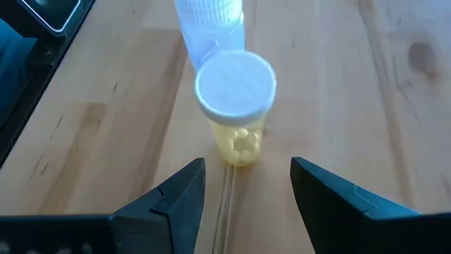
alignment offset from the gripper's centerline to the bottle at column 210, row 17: 2.0 cm left and 6.6 cm up.
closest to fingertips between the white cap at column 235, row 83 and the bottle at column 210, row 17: The white cap.
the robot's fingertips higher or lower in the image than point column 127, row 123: Lower.
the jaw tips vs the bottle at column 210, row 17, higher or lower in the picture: Lower.
